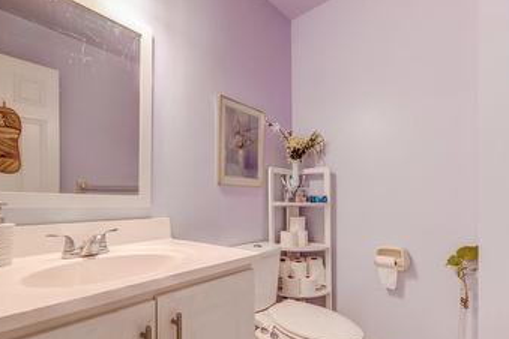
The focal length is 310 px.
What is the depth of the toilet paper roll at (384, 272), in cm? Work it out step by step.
Opposite edges: (384, 255), (390, 290)
Real size ≈ 19.8 cm
Size in pixels = √((390 - 384)² + (290 - 255)²) = 36 px
Depth = focal length · real size / size in pixels = 310 · 19.8 / 36 = 170.5 cm
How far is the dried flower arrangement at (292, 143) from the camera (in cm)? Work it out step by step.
Opposite edges: (268, 127), (325, 140)
Real size ≈ 38.9 cm
Size in pixels = √((325 - 268)² + (140 - 127)²) = 58 px
Depth = focal length · real size / size in pixels = 310 · 38.9 / 58 = 207.9 cm
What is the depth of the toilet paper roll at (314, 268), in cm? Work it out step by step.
Opposite edges: (316, 256), (316, 277)
Real size ≈ 13.2 cm
Size in pixels = 277 - 256 = 21 px
Depth = focal length · real size / size in pixels = 310 · 13.2 / 21 = 194.9 cm
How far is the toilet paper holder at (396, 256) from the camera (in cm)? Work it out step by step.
Opposite edges: (376, 248), (410, 266)
Real size ≈ 21.4 cm
Size in pixels = √((410 - 376)² + (266 - 248)²) = 38 px
Depth = focal length · real size / size in pixels = 310 · 21.4 / 38 = 174.6 cm
